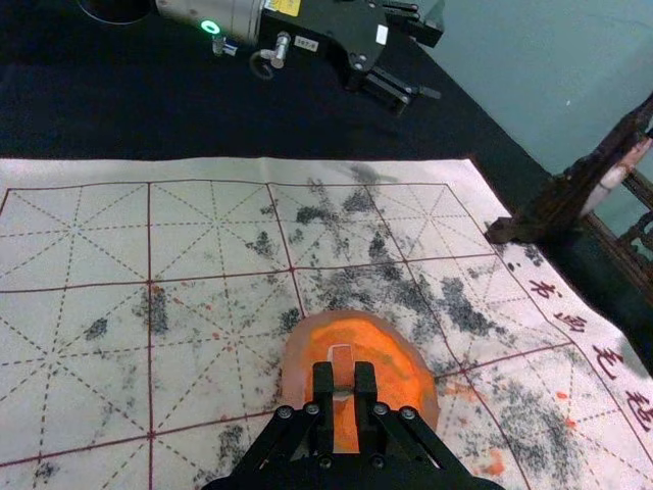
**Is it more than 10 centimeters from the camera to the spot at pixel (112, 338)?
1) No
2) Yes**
2

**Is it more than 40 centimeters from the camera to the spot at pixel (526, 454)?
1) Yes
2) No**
2

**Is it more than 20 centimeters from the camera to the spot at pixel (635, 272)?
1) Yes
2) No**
1

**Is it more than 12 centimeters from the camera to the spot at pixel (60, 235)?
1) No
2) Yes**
2

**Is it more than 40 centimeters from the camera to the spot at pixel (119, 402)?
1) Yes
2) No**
2

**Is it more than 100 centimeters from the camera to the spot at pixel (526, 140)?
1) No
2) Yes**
1

